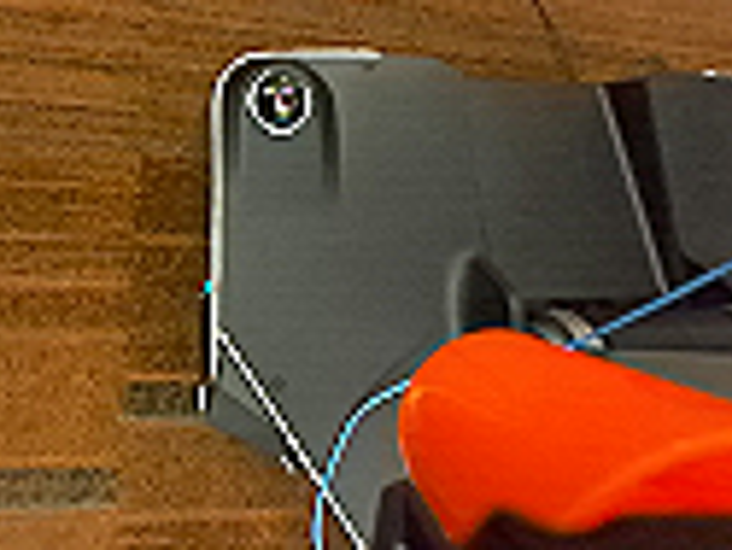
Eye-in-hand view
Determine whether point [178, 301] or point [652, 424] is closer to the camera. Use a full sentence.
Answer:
Comparing point [178, 301] with point [652, 424], the nearer to the camera is point [652, 424].
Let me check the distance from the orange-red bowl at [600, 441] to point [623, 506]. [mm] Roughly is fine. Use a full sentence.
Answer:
The straight-line distance between the orange-red bowl at [600, 441] and point [623, 506] is 13 millimeters.
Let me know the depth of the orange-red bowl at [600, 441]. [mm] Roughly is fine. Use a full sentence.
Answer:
From the lens, the orange-red bowl at [600, 441] is about 109 millimeters away.
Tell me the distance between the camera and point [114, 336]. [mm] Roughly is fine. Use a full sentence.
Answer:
The camera depth at point [114, 336] is 648 millimeters.
